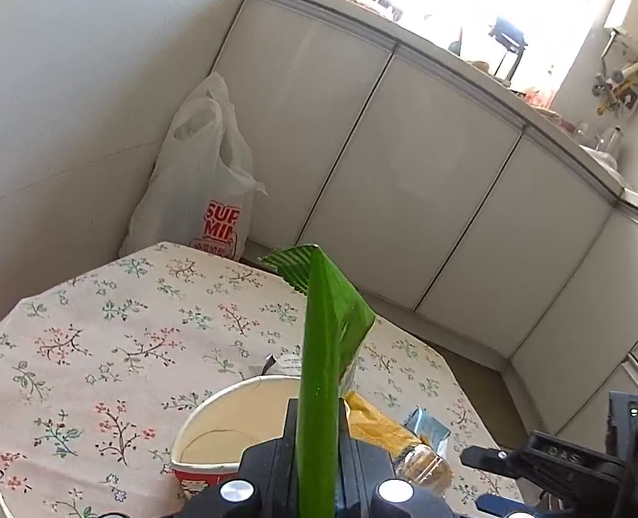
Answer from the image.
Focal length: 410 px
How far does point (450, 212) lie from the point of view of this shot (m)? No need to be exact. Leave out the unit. 1.08
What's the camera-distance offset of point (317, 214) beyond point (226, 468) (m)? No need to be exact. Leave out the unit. 0.91
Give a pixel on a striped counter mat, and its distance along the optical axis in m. No striped counter mat in view
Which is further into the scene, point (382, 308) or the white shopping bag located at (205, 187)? point (382, 308)
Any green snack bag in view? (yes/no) Yes
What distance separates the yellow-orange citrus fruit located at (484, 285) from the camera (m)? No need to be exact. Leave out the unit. No yellow-orange citrus fruit in view
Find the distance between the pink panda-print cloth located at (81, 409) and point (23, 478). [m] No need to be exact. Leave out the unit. Not visible
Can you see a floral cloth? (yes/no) Yes
